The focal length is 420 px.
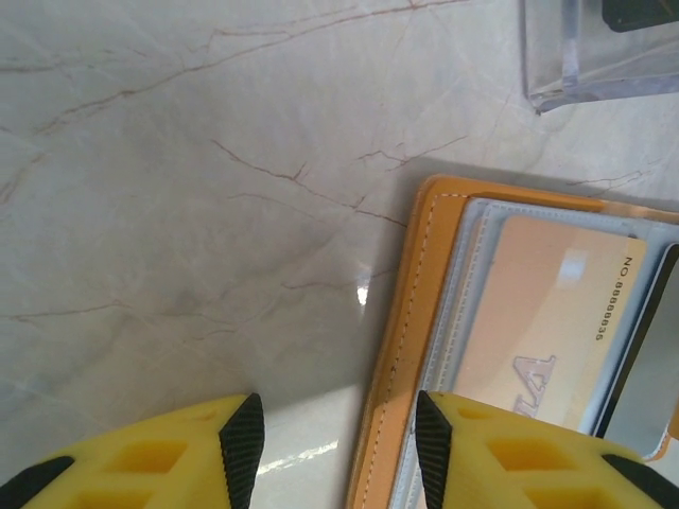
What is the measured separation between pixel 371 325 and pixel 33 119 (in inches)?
2.93

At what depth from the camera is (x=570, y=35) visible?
0.096m

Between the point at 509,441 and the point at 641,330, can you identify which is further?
the point at 641,330

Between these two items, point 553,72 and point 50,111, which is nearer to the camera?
point 50,111

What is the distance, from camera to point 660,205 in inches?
5.15

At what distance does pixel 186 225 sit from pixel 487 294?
2.76 inches

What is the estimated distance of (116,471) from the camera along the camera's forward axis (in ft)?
0.201

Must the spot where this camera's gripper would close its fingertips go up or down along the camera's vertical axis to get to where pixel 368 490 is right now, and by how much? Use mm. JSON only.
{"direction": "down", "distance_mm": 25}

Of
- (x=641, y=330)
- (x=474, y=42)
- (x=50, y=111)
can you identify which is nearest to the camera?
(x=50, y=111)

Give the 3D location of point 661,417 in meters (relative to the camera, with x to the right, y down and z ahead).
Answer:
(0.124, 0.061, 0.156)

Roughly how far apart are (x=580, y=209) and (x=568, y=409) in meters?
0.063

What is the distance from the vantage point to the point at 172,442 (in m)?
0.068

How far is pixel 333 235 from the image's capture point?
87 millimetres

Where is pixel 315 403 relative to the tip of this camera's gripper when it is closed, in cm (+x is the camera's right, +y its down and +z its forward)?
(-0.5, 0.0, 0.6)

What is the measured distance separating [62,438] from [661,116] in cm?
16.7

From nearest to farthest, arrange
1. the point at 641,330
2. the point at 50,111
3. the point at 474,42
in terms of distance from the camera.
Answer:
the point at 50,111, the point at 474,42, the point at 641,330

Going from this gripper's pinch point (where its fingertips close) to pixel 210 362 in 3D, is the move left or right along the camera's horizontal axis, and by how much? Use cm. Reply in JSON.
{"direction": "left", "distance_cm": 2.6}

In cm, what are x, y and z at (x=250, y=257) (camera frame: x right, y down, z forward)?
(-1.6, 0.0, 8.1)

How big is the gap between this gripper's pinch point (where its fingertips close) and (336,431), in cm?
1.4

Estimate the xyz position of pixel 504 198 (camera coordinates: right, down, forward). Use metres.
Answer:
(0.039, -0.013, 0.095)

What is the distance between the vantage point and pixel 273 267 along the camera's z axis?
8.3cm

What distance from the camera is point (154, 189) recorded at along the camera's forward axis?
0.229 feet

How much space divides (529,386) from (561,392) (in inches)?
0.58

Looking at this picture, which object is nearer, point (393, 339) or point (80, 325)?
point (80, 325)

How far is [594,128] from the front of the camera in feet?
0.355

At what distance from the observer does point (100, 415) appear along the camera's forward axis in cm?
7.8

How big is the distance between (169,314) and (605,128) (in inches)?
4.60
